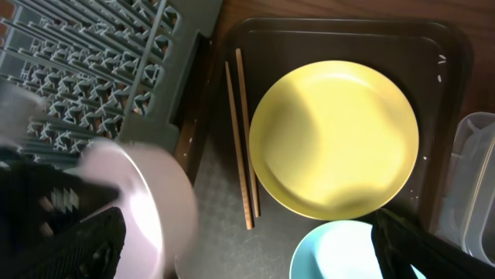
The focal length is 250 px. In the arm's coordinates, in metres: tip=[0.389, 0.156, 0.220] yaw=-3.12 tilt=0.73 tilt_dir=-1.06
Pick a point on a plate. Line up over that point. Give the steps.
Plate: pixel (334, 135)
Where the gripper would land: (319, 203)
Gap right in the picture ≈ 0.022 m
Gap up in the picture ≈ 0.081 m
Picture right, in the arm's axes = (cos(yaw), sin(yaw)) = (cos(-3.12), sin(-3.12)) = (-1.000, -0.022)
Picture up, in the arm's axes = (-sin(yaw), cos(yaw)) = (0.022, -1.000)
Move = gap right × picture right + gap up × picture up = 0.022 × (-1.000, -0.022) + 0.081 × (0.022, -1.000) = (-0.020, -0.081) m
Target = tip + move = (0.389, 0.156) + (-0.020, -0.081) = (0.369, 0.075) m
Length of the move = √((-0.020)² + (-0.081)²) = 0.083 m
Already lined up (within 0.02 m)? 0.083 ≥ 0.02, so no
